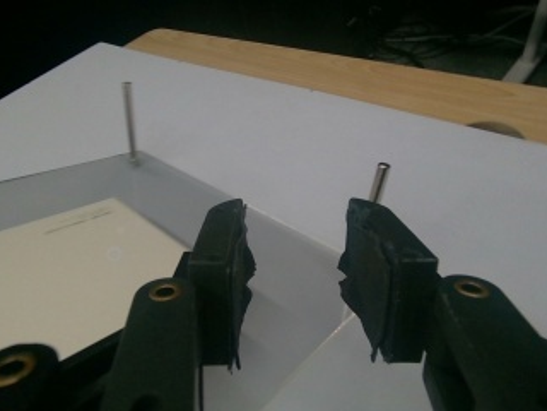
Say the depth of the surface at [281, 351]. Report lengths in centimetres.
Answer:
~19.1 cm
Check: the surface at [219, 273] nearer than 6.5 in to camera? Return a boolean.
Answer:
True
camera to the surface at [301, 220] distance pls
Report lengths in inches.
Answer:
~9.8 in
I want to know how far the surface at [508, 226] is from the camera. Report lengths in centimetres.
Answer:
~21.7 cm
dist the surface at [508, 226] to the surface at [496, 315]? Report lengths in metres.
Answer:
~0.183 m
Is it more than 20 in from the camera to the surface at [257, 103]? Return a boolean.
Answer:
False
